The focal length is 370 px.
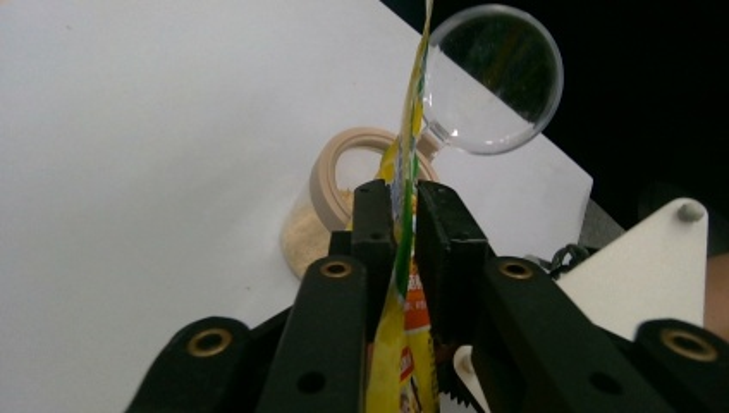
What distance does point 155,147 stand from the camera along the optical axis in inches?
10.41

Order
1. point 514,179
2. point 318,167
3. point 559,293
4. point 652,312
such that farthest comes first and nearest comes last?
point 514,179, point 318,167, point 652,312, point 559,293

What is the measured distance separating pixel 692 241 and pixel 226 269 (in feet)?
0.765

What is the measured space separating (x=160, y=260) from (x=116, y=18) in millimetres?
214

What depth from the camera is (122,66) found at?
284 mm

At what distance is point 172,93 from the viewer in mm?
290

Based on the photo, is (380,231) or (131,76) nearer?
(380,231)

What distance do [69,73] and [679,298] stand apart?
0.360 metres

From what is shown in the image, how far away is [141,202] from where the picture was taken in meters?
0.243

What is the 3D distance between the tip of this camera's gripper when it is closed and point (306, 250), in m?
0.157

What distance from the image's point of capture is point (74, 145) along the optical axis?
24.3cm

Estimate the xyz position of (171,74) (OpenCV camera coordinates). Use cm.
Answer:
(-15.4, -10.5, 29.7)

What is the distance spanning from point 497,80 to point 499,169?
213 millimetres

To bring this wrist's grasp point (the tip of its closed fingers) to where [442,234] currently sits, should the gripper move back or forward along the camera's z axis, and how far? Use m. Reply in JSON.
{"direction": "back", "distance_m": 0.031}

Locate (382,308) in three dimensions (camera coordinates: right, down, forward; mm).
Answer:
(4, 23, 83)

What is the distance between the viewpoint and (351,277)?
0.236 feet

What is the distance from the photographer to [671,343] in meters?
0.059

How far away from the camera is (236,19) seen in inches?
13.93

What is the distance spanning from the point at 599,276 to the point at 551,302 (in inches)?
2.21

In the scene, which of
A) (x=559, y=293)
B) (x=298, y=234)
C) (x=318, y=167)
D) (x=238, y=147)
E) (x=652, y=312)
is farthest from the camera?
(x=238, y=147)

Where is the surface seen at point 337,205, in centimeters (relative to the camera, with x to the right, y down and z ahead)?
(-1.3, 0.0, 19.3)

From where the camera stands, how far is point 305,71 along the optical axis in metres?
0.358

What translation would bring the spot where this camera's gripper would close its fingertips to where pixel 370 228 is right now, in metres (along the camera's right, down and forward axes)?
(-0.009, -0.001, -0.025)

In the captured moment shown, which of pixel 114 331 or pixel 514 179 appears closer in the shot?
pixel 114 331

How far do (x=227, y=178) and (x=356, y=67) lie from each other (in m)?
0.193

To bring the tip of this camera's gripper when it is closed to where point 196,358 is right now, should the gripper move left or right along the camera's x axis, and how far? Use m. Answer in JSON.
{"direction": "left", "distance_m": 0.036}

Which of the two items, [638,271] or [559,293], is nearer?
[559,293]
